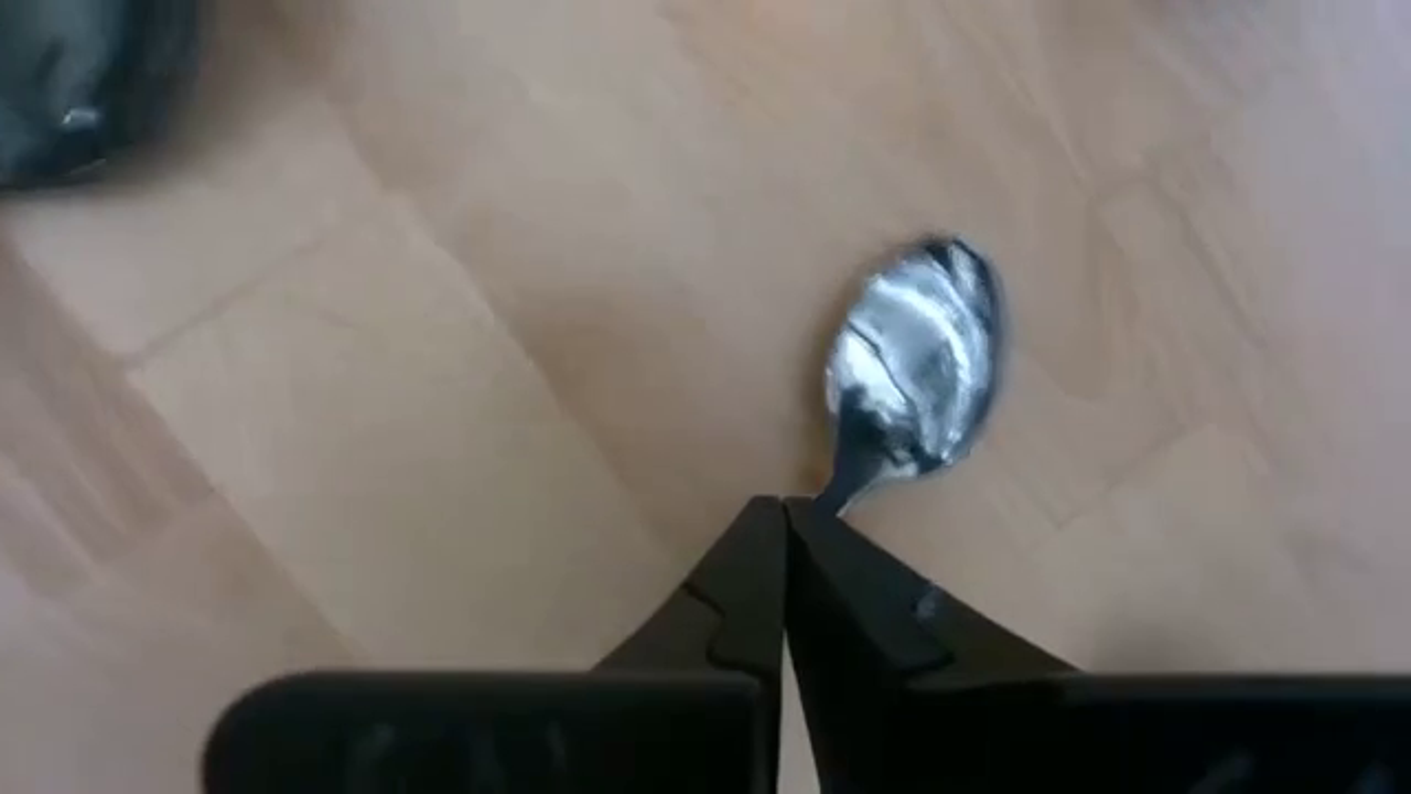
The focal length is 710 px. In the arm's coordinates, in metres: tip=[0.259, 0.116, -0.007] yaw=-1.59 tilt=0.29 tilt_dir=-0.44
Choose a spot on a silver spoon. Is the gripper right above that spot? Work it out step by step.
Silver spoon: pixel (920, 360)
Going straight down, the gripper lands at: (778, 518)
Error right in the picture ≈ 0.020 m
Error up in the picture ≈ 0.024 m
Picture right, in the arm's axes = (cos(yaw), sin(yaw)) = (cos(-1.59), sin(-1.59)) = (-0.019, -1.000)
Picture up, in the arm's axes = (-sin(yaw), cos(yaw)) = (1.000, -0.019)
Move = error right × picture right + error up × picture up = 0.020 × (-0.019, -1.000) + 0.024 × (1.000, -0.019) = (0.024, -0.020) m
New position = tip + move = (0.259, 0.116) + (0.024, -0.020) = (0.283, 0.096) m
Length of the move = √(0.024² + (-0.020)²) = 0.031 m
Lined up (within 0.02 m)? 0.031 ≥ 0.02, so no
